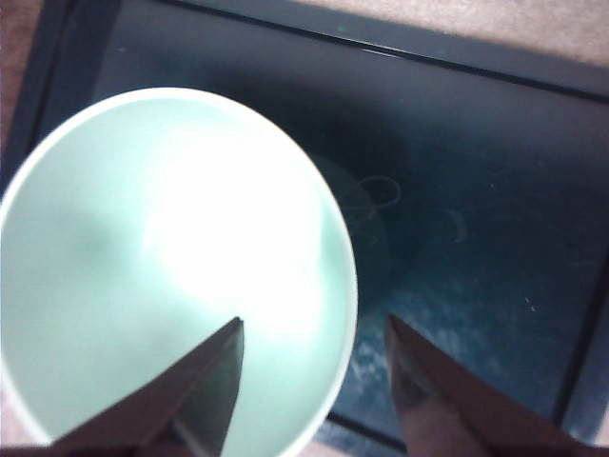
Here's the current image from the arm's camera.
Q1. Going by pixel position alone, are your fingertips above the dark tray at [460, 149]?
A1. No.

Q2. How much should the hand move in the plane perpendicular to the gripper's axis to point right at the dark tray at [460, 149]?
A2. 2.1 inches right; 1.6 inches up.

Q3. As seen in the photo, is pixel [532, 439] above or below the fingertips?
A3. Below.

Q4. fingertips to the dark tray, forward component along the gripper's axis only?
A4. Around 2.2 inches.

